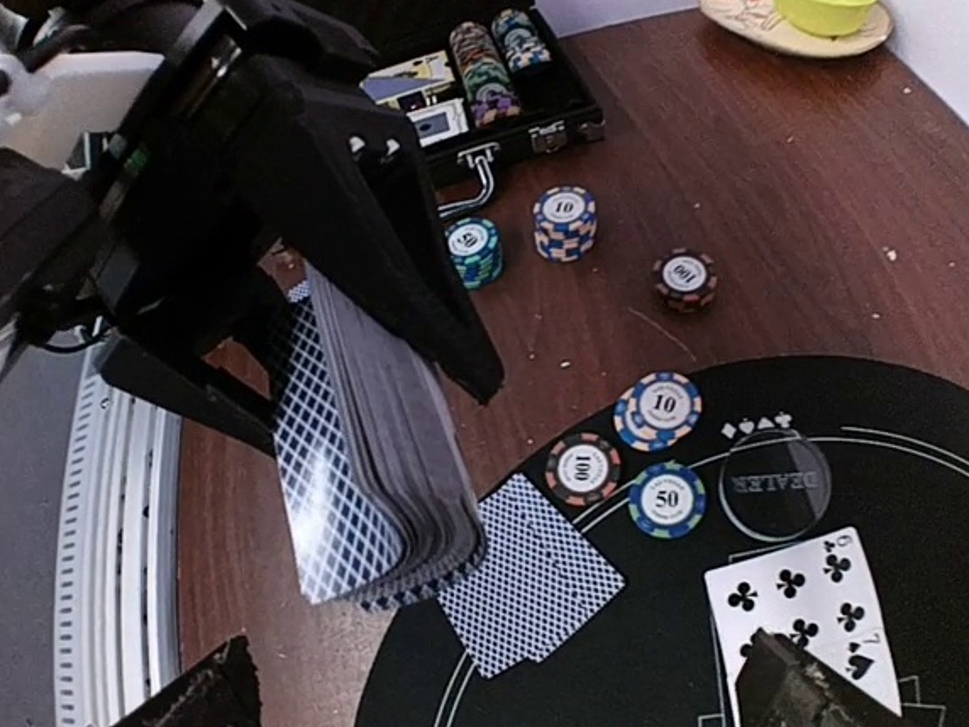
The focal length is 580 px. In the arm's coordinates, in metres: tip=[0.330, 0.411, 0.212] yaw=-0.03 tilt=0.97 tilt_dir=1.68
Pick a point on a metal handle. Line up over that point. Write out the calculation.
Metal handle: pixel (478, 158)
Where the gripper would land: (584, 680)
Offset right in the image ≈ -0.046 m
Offset up in the image ≈ 0.350 m
Image right, in the arm's axes = (cos(yaw), sin(yaw)) = (cos(-0.03), sin(-0.03)) = (1.000, -0.030)
Image up, in the arm's axes = (-sin(yaw), cos(yaw)) = (0.030, 1.000)
Move = offset right · image right + offset up · image up = -0.046 · (1.000, -0.030) + 0.350 · (0.030, 1.000) = (-0.036, 0.351) m
New position = tip + move = (0.330, 0.411) + (-0.036, 0.351) = (0.294, 0.762) m
Length of the move = √((-0.036)² + 0.351²) = 0.353 m
Lined up already (within 0.02 m)? 0.353 ≥ 0.02, so no
